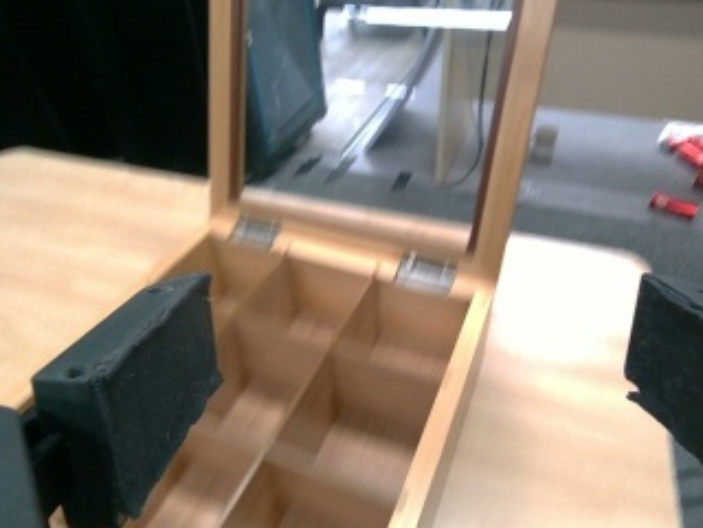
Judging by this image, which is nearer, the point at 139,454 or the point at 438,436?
the point at 139,454

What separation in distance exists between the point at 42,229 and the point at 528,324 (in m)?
0.504

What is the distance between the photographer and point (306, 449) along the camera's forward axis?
29.4cm

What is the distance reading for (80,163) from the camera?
2.102ft

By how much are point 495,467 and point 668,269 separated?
1.382 meters

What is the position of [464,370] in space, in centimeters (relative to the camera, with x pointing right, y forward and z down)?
(5.9, 24.3, 5.5)

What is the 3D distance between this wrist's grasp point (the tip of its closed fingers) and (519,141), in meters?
0.208

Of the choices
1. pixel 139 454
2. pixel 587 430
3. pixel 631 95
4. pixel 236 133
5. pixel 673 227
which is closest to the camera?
pixel 139 454

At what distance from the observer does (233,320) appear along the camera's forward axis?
32.5 cm

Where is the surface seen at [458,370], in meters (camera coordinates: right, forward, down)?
(0.055, 0.243, 0.055)

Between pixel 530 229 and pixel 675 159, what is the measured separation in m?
0.820

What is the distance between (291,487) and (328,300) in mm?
149

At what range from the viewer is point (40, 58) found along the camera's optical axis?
133.3 cm

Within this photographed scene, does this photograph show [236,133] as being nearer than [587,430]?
No

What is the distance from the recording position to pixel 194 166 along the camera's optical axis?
162.3 cm

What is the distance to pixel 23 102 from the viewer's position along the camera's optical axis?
1.321 m

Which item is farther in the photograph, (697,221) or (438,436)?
(697,221)

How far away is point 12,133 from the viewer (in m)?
1.318

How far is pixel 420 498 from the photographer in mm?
194

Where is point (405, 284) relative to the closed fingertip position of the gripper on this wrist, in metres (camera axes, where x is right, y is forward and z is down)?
(0.022, 0.215, 0.008)

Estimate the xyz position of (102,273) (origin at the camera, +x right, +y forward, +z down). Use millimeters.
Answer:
(-234, 465, 9)

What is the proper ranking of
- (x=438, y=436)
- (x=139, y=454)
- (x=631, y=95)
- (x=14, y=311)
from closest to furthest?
(x=139, y=454), (x=438, y=436), (x=14, y=311), (x=631, y=95)

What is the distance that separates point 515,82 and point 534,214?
146.0 cm

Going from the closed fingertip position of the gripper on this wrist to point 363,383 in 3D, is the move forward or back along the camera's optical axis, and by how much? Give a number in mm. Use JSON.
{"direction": "forward", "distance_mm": 191}

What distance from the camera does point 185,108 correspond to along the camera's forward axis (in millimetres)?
1492

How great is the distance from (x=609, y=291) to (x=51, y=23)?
5.093 feet

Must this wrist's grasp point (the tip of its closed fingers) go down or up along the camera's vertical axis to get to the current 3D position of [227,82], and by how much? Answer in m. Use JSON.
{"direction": "up", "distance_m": 0.134}
